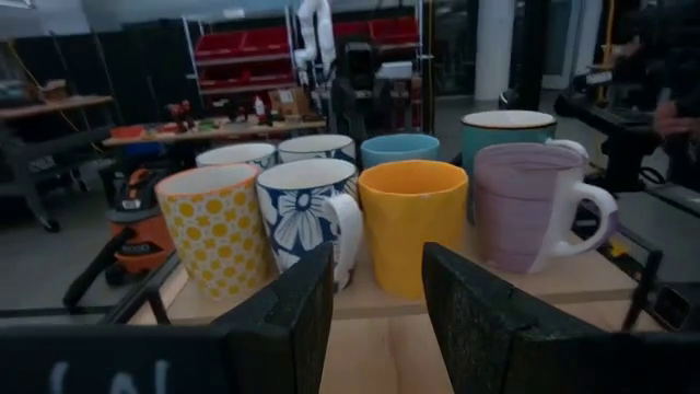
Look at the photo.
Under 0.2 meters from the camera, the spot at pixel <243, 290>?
no
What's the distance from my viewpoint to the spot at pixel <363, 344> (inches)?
Approximately 17.6 inches.
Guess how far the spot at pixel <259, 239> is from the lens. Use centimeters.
That's 31.9 centimeters.
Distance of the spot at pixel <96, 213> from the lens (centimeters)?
Somewhere near 366.5 centimeters.
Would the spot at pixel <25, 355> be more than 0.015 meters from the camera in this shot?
yes
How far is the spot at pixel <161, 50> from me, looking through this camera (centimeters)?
Roughly 415.1 centimeters.
